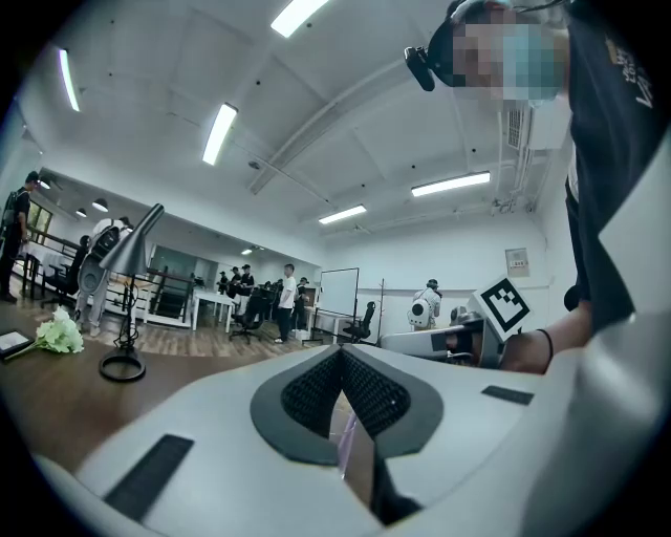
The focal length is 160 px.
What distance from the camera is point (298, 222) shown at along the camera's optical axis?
464.9cm

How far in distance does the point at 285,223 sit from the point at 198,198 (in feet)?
7.614

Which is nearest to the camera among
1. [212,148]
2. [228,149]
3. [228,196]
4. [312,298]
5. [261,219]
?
[212,148]

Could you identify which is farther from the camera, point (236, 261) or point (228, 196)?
point (236, 261)

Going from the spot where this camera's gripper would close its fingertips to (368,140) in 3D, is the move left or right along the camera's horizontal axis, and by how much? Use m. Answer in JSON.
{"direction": "right", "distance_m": 0.494}

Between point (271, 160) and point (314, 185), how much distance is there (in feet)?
3.501

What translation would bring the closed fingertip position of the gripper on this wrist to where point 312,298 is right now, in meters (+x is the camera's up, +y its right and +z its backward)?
(-0.931, -0.783, -4.876)

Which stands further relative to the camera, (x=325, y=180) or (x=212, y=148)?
(x=325, y=180)

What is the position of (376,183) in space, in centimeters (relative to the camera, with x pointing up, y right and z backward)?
(176.9, 82.8, -301.6)

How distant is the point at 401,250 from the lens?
376.9cm

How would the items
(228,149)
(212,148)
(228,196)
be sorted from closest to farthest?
(212,148), (228,149), (228,196)

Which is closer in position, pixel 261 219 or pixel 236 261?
pixel 261 219

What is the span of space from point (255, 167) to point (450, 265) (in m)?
4.142

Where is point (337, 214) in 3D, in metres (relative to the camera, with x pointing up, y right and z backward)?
(1.130, -0.001, -3.248)

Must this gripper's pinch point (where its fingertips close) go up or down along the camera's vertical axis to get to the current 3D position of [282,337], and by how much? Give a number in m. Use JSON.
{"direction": "down", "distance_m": 1.449}

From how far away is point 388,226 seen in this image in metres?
3.957

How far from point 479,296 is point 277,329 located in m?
4.744

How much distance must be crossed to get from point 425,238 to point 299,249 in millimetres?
3462

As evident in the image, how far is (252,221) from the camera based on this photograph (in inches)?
143.66

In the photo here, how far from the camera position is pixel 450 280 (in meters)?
2.974

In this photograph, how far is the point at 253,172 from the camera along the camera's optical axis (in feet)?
10.022

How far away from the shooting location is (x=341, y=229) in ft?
15.035

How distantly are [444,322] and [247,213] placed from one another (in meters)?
5.206

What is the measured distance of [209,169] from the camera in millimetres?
2738

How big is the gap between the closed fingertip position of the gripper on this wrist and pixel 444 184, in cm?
279.9

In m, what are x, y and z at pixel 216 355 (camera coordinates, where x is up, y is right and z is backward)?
(-1.261, -1.738, -1.786)

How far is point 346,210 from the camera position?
3.084 m
